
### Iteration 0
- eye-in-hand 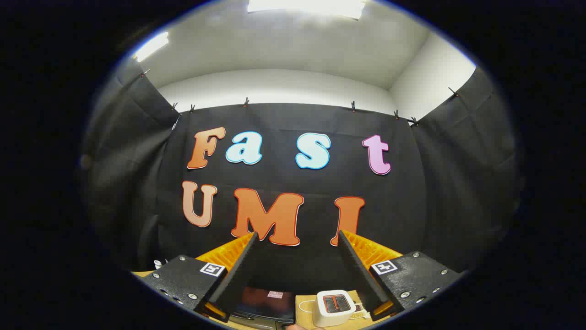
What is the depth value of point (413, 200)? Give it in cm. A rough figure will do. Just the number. 64

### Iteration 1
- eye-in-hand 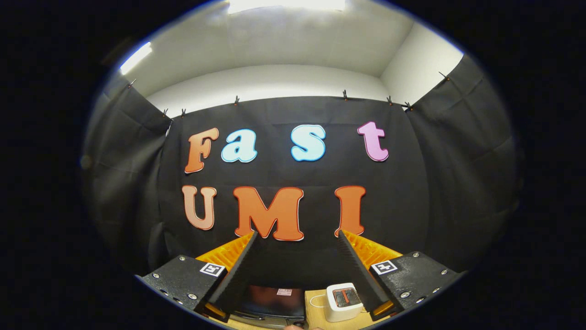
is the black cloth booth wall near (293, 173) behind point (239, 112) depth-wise no
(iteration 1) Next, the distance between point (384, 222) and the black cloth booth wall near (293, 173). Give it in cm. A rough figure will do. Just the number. 54
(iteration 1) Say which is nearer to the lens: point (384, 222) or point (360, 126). point (384, 222)

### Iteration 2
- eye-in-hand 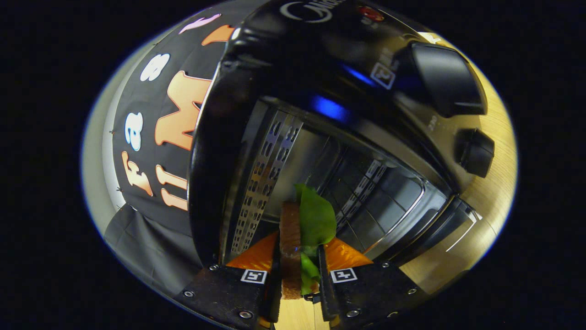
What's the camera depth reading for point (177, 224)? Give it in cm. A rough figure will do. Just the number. 66
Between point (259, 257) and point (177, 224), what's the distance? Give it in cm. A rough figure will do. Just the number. 98
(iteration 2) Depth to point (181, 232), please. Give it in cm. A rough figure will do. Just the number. 66
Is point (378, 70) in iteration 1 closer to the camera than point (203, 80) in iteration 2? no
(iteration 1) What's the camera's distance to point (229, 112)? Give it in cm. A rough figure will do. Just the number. 88
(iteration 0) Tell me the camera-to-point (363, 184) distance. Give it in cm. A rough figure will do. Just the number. 70
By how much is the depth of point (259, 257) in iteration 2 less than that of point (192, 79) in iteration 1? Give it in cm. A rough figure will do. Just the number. 169
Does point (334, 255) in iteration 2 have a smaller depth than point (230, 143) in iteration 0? yes
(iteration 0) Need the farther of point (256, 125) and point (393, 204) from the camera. point (256, 125)
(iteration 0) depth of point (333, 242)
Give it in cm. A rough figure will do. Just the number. 61
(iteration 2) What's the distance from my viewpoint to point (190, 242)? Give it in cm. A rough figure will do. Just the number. 66
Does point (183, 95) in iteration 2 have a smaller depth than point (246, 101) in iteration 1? yes
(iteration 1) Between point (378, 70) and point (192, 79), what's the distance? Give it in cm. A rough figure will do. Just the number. 348
